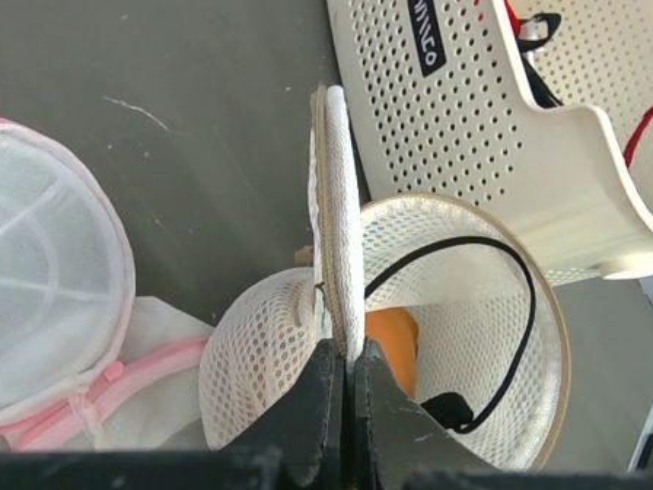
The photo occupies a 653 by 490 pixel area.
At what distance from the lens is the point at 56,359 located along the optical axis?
262mm

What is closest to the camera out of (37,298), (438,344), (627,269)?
(37,298)

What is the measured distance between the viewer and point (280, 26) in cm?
44.8

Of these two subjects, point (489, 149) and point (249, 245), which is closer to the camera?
point (489, 149)

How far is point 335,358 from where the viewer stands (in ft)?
0.41

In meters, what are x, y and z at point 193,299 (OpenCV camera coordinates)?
(-0.079, 0.033, 0.340)

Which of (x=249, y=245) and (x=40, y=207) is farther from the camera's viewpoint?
(x=249, y=245)

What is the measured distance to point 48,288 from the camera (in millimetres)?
274

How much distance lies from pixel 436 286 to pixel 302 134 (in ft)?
0.57

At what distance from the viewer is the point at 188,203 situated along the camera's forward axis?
358mm

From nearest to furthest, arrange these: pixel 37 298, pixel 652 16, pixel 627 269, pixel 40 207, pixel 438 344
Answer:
pixel 37 298 → pixel 40 207 → pixel 438 344 → pixel 627 269 → pixel 652 16

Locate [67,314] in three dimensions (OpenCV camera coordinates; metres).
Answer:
(-0.122, 0.033, 0.271)

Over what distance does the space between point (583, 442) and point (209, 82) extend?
1.481 feet

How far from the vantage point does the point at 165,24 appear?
0.39 m

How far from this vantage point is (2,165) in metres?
0.30

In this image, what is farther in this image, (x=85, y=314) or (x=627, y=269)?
(x=627, y=269)

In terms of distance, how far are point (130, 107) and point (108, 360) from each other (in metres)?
0.16

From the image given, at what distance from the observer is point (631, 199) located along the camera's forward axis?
10.92 inches

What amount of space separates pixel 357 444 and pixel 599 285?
60.7 centimetres

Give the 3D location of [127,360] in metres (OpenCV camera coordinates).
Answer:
(-0.102, 0.060, 0.293)

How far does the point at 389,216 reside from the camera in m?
0.29

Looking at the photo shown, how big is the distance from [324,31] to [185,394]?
31.4 centimetres

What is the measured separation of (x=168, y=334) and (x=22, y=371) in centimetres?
7.4
